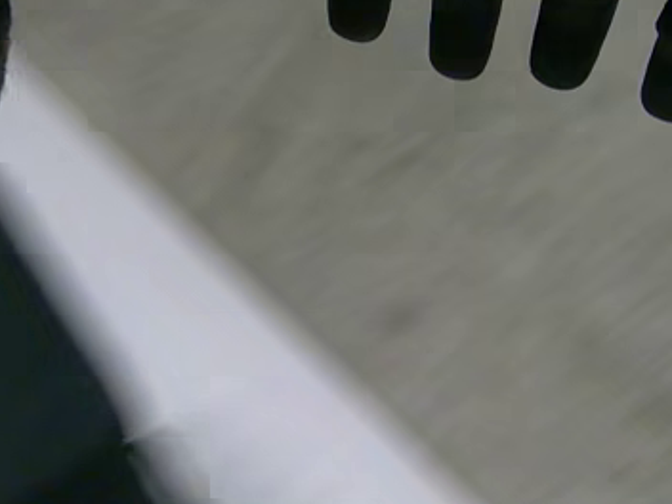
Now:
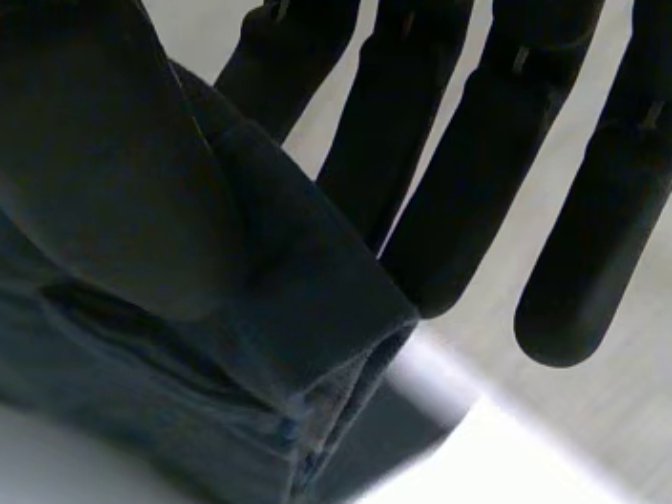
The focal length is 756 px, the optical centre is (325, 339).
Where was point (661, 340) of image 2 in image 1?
[589, 426]
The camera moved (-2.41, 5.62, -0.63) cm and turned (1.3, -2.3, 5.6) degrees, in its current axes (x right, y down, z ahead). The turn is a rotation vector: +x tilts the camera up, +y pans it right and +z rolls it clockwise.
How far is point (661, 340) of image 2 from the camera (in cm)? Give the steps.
In image 1: (589, 426)
Lens distortion: small
With the camera's turn undone = (589, 426) rotated by (-1.3, 2.3, -5.6) degrees = (632, 417)
Shift in y = 417 − 340 = 77 px
Pixels from centre = 417 − 339 = 78 px
Depth = (focal length × move down − pixels from centre × move ahead) / shift = (756 × 5.62 − 78 × (-0.63)) / 77 = (4248.72 − (-49.14)) / 77 = 4297.86 / 77 = 55.8 cm
